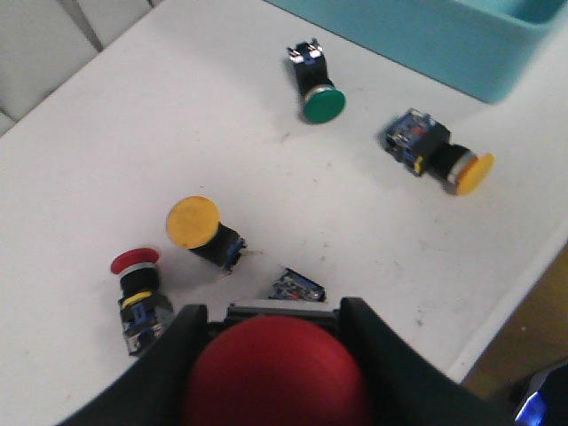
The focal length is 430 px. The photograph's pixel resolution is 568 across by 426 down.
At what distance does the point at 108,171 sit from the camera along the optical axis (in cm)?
41.7

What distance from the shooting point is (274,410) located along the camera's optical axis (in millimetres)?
74

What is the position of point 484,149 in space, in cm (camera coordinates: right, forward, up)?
(16.4, 36.1, 3.6)

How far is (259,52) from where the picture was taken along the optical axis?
44.0 cm

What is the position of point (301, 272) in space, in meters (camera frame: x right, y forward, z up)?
(0.013, 0.351, -0.064)

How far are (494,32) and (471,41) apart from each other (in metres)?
0.020

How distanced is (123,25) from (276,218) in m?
0.290

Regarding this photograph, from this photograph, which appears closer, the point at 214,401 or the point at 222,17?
the point at 214,401

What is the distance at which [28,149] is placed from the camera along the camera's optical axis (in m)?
0.440

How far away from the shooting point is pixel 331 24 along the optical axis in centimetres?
42.0

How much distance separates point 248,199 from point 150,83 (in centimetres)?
17.1

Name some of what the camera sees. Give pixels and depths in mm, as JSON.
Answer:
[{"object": "red button", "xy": [277, 372], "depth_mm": 77}]

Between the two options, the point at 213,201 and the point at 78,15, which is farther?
the point at 78,15

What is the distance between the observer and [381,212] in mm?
358

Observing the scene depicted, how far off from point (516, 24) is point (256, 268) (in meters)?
0.258

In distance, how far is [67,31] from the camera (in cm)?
43.9

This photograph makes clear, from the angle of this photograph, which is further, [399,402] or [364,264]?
[364,264]

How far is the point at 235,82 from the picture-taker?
0.432 metres
